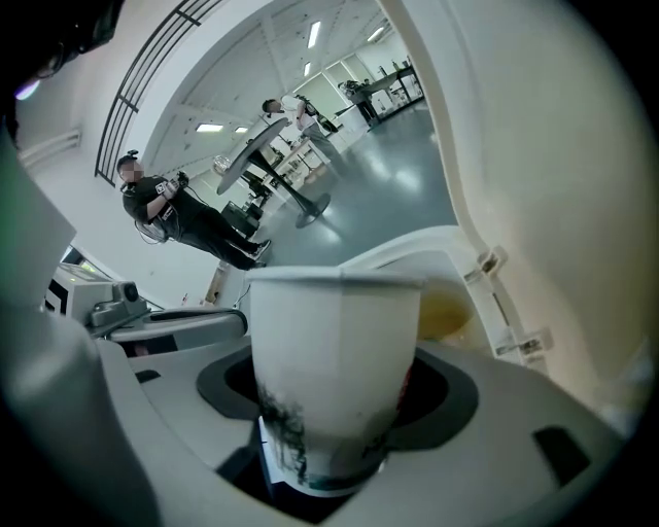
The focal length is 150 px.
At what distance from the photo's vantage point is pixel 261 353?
6.9 centimetres

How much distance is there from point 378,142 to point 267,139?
1.119 metres

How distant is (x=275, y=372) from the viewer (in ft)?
0.211

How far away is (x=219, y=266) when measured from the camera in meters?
2.926

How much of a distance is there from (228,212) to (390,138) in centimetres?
395.9

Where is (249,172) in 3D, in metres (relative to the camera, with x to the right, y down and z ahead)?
(-3.243, -3.460, 5.246)

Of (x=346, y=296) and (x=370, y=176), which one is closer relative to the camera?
(x=346, y=296)

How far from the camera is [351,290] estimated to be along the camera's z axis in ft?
0.200

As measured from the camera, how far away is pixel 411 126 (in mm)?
1150

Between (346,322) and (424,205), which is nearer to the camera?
(346,322)

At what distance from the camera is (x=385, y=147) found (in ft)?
3.964

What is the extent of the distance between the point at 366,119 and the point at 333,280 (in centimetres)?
495.4

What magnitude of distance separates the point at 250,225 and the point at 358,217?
3997mm

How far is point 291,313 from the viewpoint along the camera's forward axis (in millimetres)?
63

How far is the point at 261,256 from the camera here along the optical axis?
5.705 ft

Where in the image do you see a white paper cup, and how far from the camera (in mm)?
[335, 328], 61 mm

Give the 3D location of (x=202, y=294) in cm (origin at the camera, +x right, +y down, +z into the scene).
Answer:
(-237.0, 63.9, 232.8)

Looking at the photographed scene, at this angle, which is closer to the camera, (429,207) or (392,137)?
(429,207)
